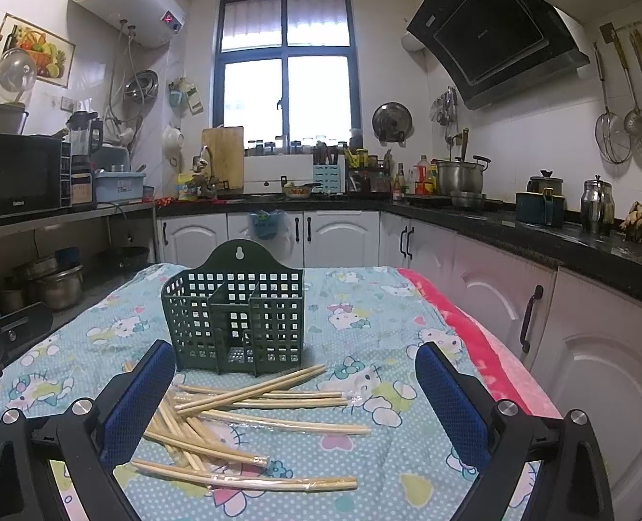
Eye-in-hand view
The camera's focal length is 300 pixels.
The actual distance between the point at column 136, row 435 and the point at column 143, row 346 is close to 40.2 cm.
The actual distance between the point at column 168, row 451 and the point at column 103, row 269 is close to 149.1 cm.
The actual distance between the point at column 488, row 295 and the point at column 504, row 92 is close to 113.7 cm.
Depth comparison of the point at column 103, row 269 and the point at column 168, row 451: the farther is the point at column 103, row 269.
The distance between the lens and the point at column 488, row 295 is 59.9 cm.
